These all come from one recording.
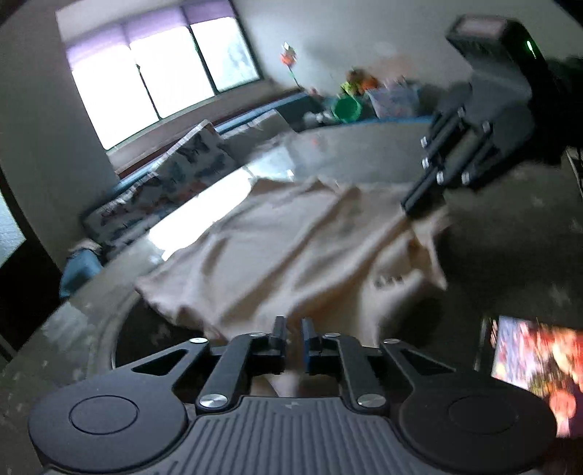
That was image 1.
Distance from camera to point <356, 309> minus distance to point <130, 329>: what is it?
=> -8.7 cm.
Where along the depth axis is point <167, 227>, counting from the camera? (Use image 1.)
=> 50.4 cm.
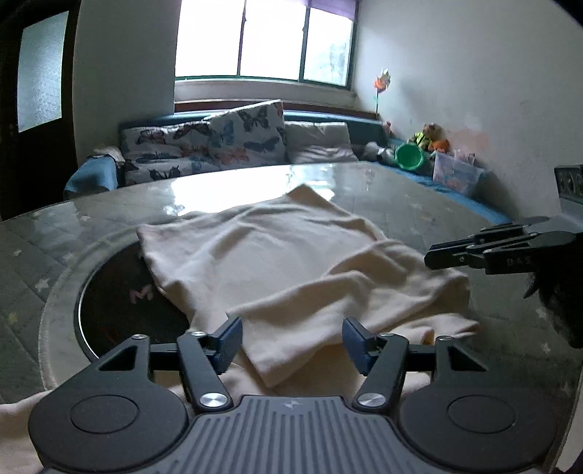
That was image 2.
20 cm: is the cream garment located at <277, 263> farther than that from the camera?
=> Yes.
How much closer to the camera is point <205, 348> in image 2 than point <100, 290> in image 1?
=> 29.7 cm.
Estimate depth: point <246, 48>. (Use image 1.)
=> 257.0 cm.
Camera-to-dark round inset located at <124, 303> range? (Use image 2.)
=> 22.3 cm.
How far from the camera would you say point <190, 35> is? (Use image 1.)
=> 209.4 cm.
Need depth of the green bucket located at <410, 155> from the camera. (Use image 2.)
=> 206.1 cm.
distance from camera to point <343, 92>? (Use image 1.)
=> 217.1 cm.
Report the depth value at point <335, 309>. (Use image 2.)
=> 21.8 cm.
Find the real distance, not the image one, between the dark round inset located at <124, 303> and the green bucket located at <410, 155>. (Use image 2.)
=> 236.2 cm.
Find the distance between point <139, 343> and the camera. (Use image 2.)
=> 8.3 cm.
